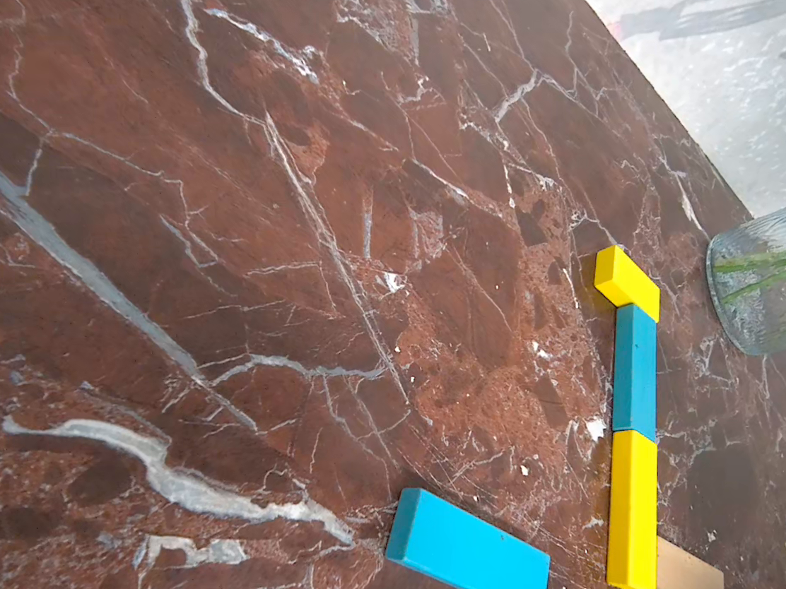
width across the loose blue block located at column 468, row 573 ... 3 centimetres
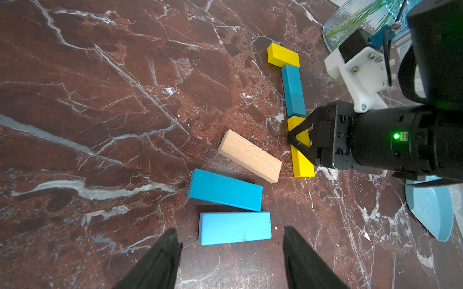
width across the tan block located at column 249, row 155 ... 3 centimetres
